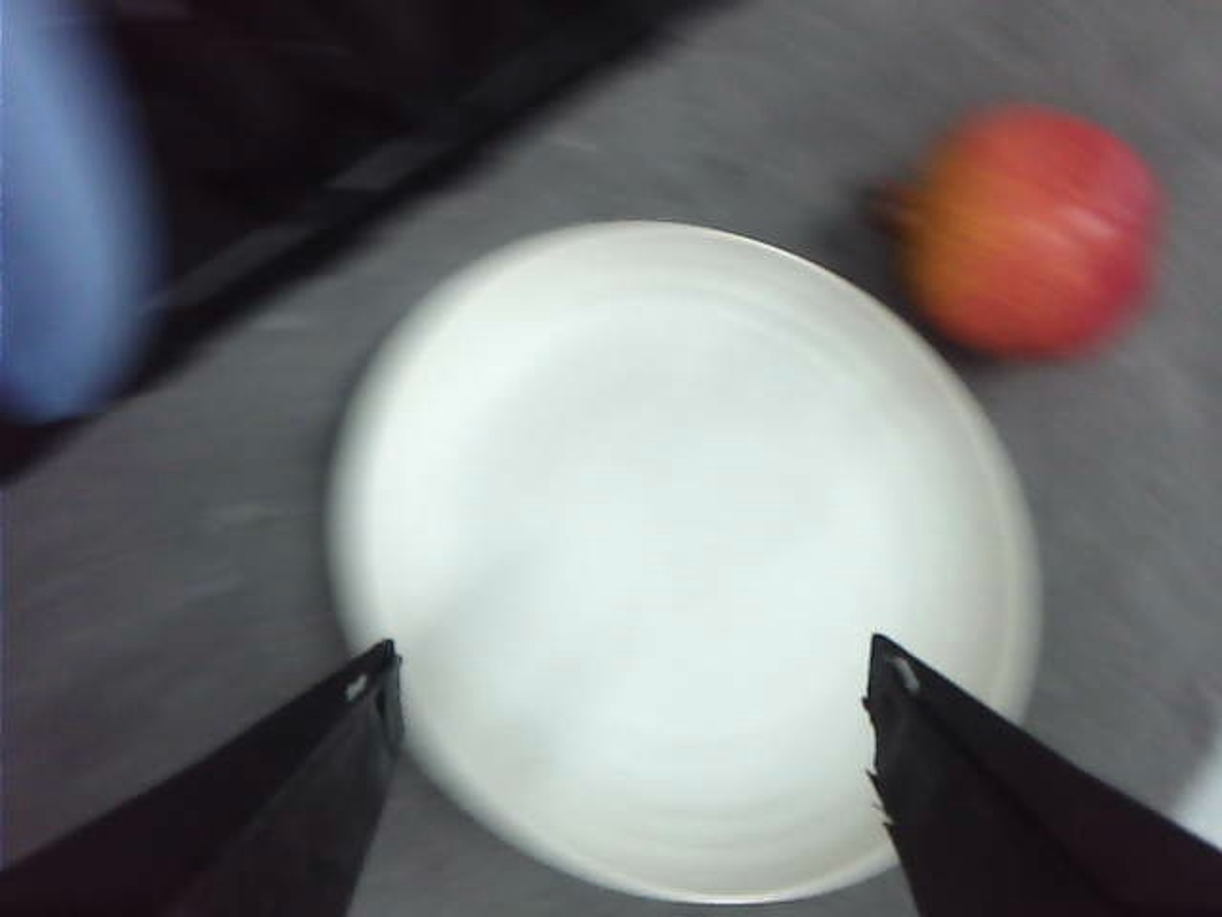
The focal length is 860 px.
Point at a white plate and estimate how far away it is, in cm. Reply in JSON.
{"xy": [655, 467], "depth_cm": 28.8}
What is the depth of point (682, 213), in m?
0.329
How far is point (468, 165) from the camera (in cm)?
30.7
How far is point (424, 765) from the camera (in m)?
0.254
